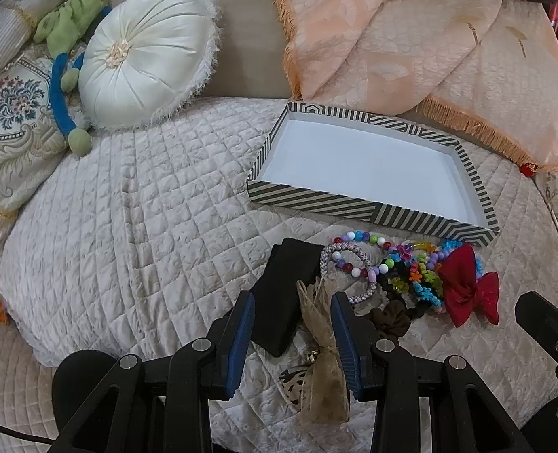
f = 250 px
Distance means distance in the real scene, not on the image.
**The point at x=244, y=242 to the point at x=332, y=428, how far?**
20.2 cm

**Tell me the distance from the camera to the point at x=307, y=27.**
36.9 cm

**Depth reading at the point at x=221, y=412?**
16.3 cm

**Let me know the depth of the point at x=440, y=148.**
38.0 cm

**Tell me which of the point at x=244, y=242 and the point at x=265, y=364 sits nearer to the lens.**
The point at x=265, y=364

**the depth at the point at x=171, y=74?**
39.0 cm

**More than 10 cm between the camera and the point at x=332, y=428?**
Yes

